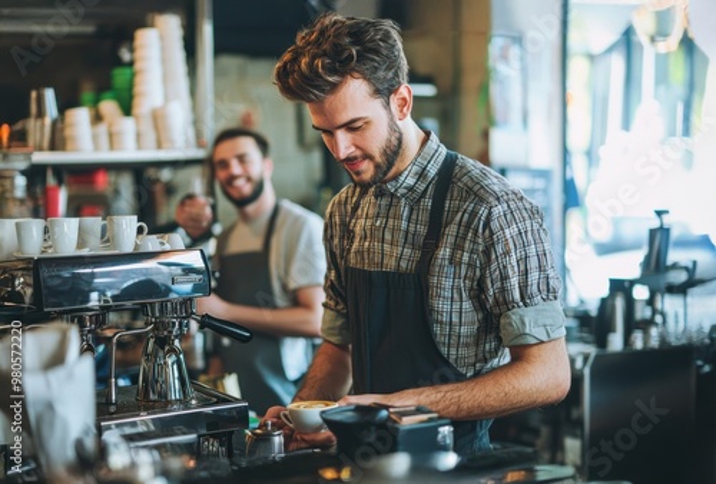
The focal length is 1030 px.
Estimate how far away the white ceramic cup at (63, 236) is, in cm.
214.8
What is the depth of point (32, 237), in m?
2.117
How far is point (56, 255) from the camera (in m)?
2.105
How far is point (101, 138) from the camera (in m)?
4.395
